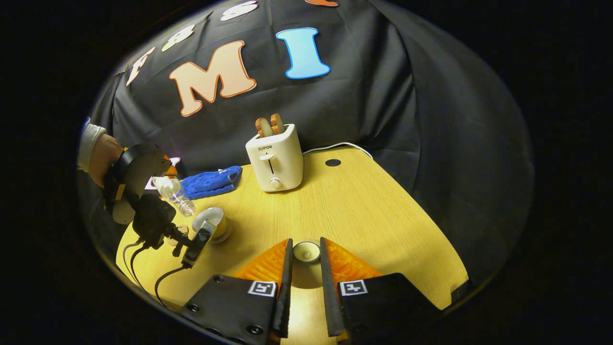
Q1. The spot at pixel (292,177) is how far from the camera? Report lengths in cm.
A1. Approx. 40.8 cm

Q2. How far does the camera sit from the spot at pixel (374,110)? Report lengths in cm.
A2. Approx. 51.3 cm

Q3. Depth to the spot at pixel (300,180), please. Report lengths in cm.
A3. Approx. 43.0 cm

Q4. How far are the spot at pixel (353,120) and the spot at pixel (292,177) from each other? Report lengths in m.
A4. Approx. 0.362 m

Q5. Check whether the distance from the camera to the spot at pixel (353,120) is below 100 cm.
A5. Yes

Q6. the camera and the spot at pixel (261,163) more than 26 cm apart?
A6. Yes

